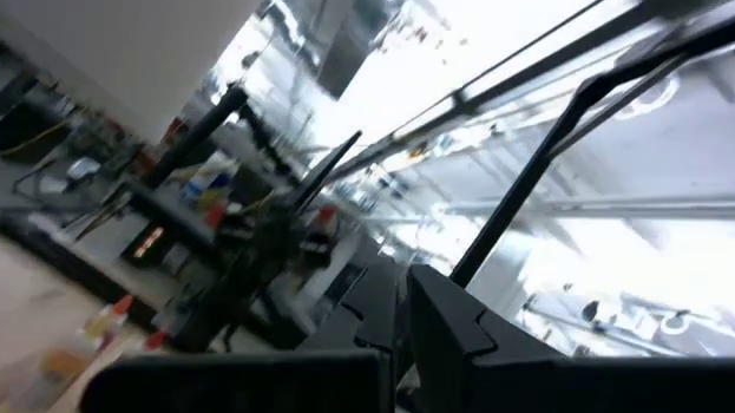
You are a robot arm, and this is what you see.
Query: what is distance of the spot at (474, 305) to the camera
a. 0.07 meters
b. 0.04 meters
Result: a.
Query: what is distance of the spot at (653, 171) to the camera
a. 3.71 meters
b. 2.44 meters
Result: b.
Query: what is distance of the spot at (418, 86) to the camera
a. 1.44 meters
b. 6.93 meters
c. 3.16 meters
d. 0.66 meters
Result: c.
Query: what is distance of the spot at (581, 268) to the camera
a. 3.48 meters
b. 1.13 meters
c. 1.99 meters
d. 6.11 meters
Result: a.
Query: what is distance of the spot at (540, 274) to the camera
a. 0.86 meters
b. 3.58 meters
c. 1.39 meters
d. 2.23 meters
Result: b.
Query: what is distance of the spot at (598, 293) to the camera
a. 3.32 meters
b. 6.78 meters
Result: a.
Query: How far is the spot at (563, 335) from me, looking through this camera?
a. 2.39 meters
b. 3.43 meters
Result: b.
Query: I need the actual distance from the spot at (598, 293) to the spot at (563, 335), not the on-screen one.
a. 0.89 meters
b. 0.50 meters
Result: b.
